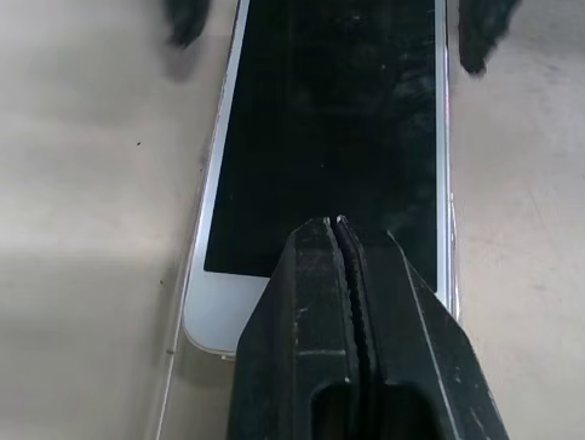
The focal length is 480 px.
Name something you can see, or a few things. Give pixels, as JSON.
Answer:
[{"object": "clear plastic phone case", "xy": [172, 384]}]

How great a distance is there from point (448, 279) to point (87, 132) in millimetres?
100

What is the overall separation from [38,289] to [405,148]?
0.299ft

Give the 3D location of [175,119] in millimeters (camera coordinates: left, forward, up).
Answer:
(32, 131, 28)

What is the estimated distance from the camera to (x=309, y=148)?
0.110m

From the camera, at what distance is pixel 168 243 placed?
0.115 metres

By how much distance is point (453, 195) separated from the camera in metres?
0.120

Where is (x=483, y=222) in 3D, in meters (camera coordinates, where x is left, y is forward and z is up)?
(-0.046, 0.116, -0.001)

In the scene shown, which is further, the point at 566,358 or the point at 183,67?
the point at 183,67

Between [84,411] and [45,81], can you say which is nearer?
[84,411]

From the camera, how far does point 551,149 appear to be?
12.4 cm

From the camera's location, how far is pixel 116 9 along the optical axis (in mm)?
146

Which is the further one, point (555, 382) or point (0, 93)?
point (0, 93)

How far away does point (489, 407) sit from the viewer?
0.055m

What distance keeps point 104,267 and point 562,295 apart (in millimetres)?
106

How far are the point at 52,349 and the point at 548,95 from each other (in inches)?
5.60

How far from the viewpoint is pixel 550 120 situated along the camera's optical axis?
0.422 ft

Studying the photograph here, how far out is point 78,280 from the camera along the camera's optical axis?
111 millimetres
